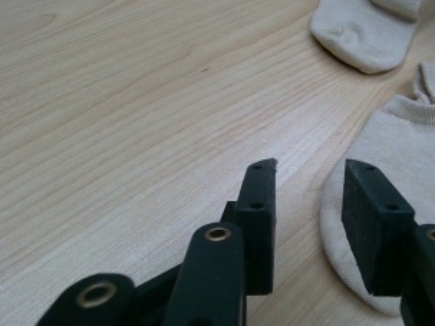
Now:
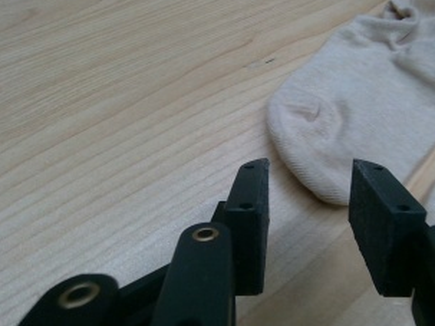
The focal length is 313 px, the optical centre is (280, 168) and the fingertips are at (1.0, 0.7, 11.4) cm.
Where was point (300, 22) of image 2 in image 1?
[232, 35]
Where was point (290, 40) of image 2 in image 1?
[223, 52]
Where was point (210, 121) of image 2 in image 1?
[152, 123]
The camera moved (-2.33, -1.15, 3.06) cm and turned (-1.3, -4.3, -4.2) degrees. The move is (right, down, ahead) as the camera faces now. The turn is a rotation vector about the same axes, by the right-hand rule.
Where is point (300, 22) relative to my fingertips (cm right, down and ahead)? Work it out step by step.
In image 1: (232, 35)
Lens distortion: small
Corrected for the turn = (232, 35) rotated by (1.3, 4.3, 4.2) degrees = (266, 25)
Shift in x = 266 - 300 = -34 px
Pixels from centre = 266 - 280 = -14 px
Depth = (focal length * move right - pixels from centre * move ahead) / shift = (313 * (-2.33) - (-14) * 3.06) / (-34) = (-729.29 - (-42.84)) / (-34) = -686.45 / (-34) = 20.2 cm
Right of the camera = (x - centre x) * depth / focal length = (300 - 280) * 20.2 / 313 = 1.3 cm
Down from the camera = (y - centre y) * depth / focal length = (22 - 168) * 20.2 / 313 = -9.4 cm
Offset = (right, down, depth) - fingertips = (1.3, -9.4, 20.2) - (1.0, 0.7, 11.4) = (0.3, -10.1, 8.8) cm
Between the fingers? no
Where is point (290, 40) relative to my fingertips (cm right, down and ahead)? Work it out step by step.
In image 1: (223, 52)
Lens distortion: small
Corrected for the turn = (223, 52) rotated by (1.3, 4.3, 4.2) degrees = (255, 42)
Shift in x = 255 - 290 = -35 px
Pixels from centre = 255 - 280 = -25 px
Depth = (focal length * move right - pixels from centre * move ahead) / shift = (313 * (-2.33) - (-25) * 3.06) / (-35) = (-729.29 - (-76.5)) / (-35) = -652.79 / (-35) = 18.7 cm
Right of the camera = (x - centre x) * depth / focal length = (290 - 280) * 18.7 / 313 = 0.6 cm
Down from the camera = (y - centre y) * depth / focal length = (40 - 168) * 18.7 / 313 = -7.6 cm
Offset = (right, down, depth) - fingertips = (0.6, -7.6, 18.7) - (1.0, 0.7, 11.4) = (-0.4, -8.3, 7.3) cm
Between the fingers? no
